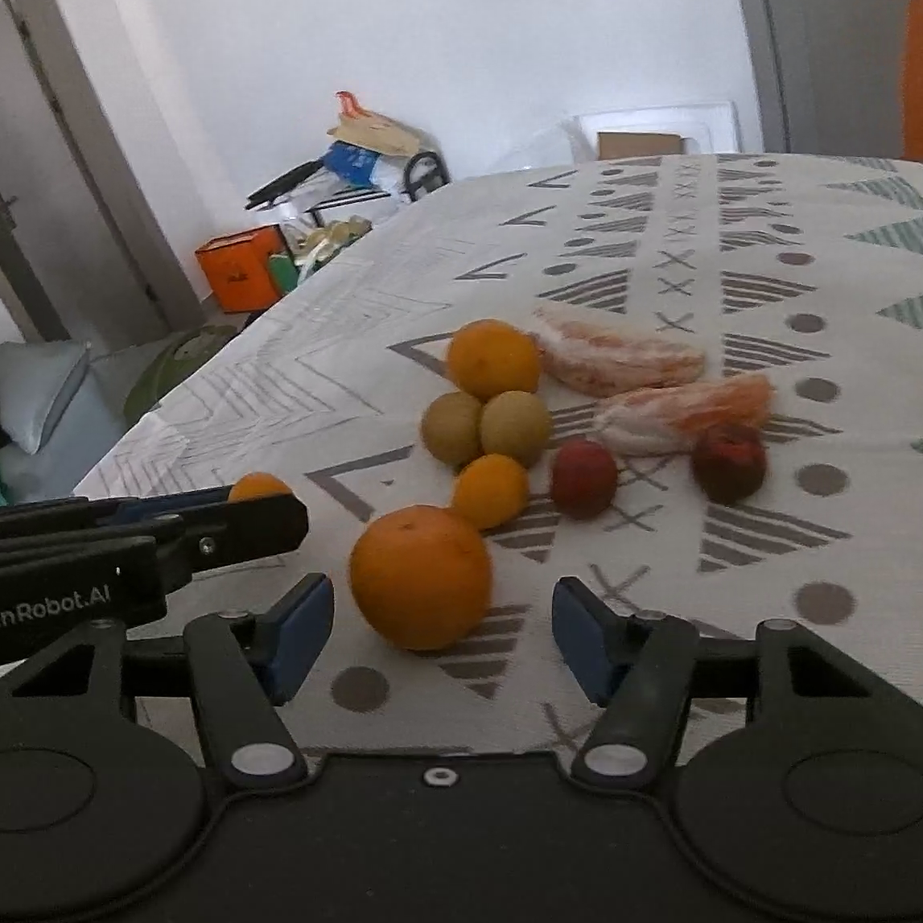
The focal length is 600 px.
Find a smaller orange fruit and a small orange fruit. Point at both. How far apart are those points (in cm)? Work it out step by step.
Smaller orange fruit: pixel (492, 490), depth ≈ 18.8 cm
Small orange fruit: pixel (492, 360), depth ≈ 22.3 cm
Difference in the image plane ≈ 4.6 cm
Depth difference = 22.3 − 18.8 = 3.5 cm
Distance = √(difference in the image plane² + depth difference²) = √(4.6² + 3.5²) = 5.8 cm
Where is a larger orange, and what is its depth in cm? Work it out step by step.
Pixel: (421, 563)
Opposite edges: (393, 513), (451, 644)
Size in the image = √((451 − 393)² + (644 − 513)²) = 143 px
Actual size ≈ 3.9 cm
Depth = focal length × actual size / size in the image = 600 × 3.9 / 143 = 16.4 cm
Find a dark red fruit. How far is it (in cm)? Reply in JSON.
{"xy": [729, 458], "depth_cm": 16.6}
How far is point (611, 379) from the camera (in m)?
0.221
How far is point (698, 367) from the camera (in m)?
0.217
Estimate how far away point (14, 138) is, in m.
2.057
